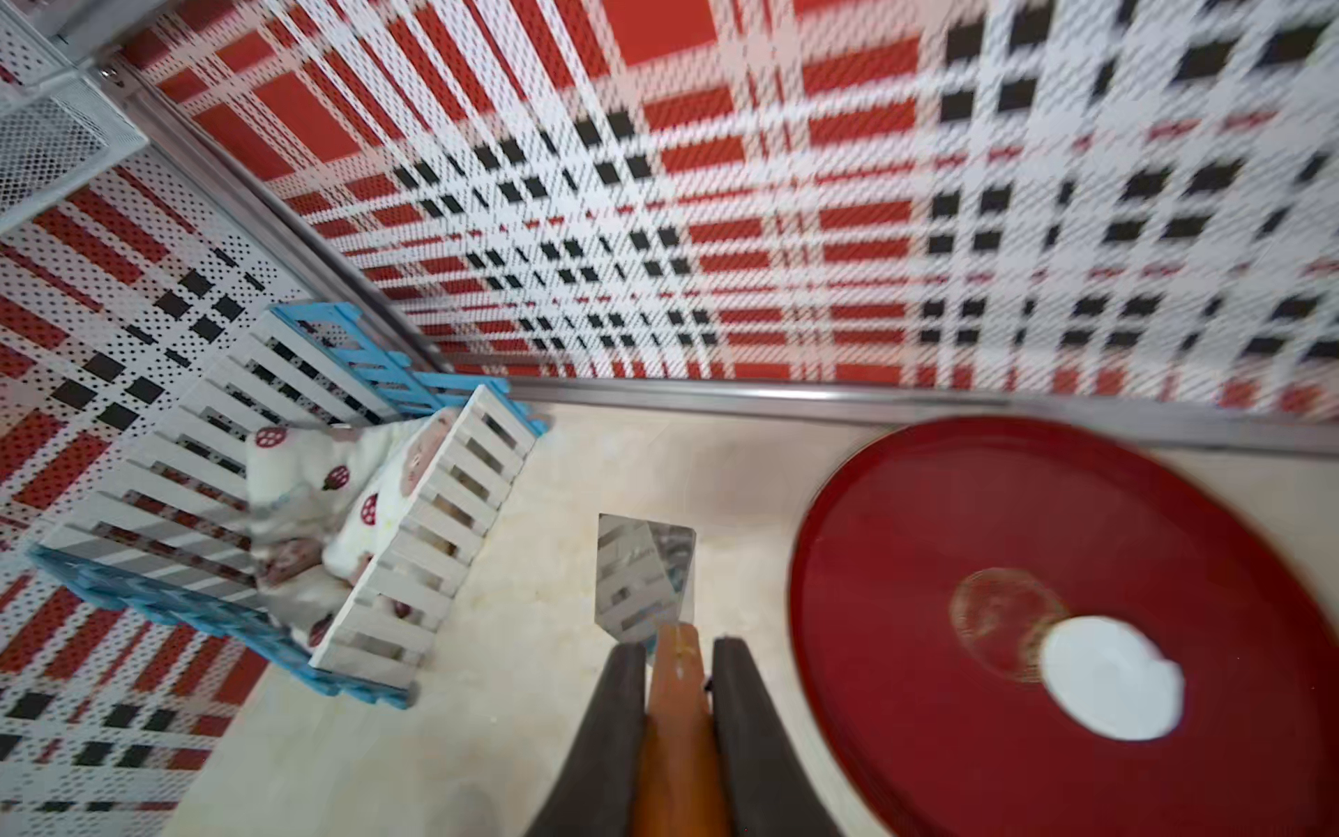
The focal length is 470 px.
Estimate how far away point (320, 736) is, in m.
0.454
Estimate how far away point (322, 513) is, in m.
0.564
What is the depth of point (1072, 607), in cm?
31.7
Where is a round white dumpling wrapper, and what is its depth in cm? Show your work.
Location: (1113, 684)
Opposite edges: (1076, 720), (1146, 638)
Apparent size = √((1146 - 1076)² + (720 - 638)²) = 108 px
Actual size ≈ 6.7 cm
Depth = focal length × actual size / apparent size = 470 × 6.7 / 108 = 29.2 cm
